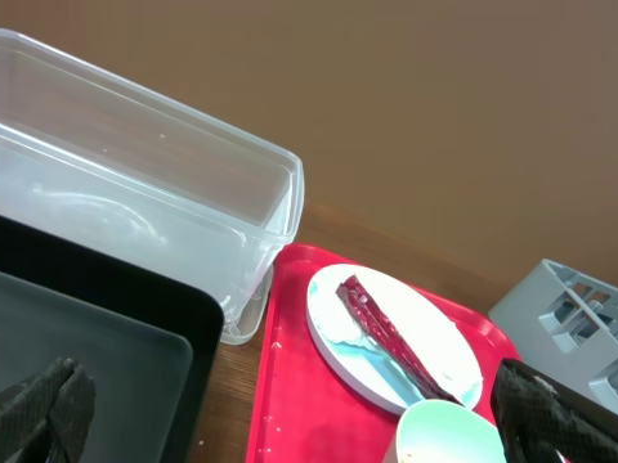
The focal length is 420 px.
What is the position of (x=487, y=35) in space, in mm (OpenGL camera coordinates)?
(223, 246, -529)

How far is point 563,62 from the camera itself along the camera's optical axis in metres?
0.545

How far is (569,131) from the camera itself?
0.588 metres

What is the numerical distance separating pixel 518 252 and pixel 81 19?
0.713 meters

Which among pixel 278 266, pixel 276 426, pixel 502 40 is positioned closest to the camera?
pixel 276 426

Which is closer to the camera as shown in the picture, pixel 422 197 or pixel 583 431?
pixel 583 431

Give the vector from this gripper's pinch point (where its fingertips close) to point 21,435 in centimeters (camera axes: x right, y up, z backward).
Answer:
(-4.6, -0.2, 2.5)

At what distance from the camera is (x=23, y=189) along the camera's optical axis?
272 mm

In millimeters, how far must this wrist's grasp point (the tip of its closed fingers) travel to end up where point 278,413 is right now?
218

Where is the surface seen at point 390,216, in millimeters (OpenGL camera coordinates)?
(125, 23, -649)

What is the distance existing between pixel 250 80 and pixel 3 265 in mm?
377

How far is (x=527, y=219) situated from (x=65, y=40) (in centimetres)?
70.2

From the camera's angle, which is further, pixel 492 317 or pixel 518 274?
pixel 518 274

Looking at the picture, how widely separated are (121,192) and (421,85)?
0.433m

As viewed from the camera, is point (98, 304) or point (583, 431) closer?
point (583, 431)

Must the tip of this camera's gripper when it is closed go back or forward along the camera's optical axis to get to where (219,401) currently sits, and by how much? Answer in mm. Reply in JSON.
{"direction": "forward", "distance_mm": 185}

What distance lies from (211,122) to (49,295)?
21.9 centimetres

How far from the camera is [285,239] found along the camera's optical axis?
28.3 cm

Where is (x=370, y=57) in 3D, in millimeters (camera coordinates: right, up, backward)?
(78, 224, -539)

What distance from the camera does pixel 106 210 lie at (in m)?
0.272

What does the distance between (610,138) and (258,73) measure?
495 millimetres

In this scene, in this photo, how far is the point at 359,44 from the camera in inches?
20.94

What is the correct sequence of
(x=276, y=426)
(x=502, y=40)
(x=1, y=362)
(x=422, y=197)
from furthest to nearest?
(x=422, y=197)
(x=502, y=40)
(x=276, y=426)
(x=1, y=362)

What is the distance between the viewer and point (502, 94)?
0.563 m

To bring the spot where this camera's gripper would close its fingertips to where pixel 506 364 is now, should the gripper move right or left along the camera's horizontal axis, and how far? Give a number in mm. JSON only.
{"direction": "right", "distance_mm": 48}

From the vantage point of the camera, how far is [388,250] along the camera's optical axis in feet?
1.978

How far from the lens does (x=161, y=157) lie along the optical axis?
0.436m
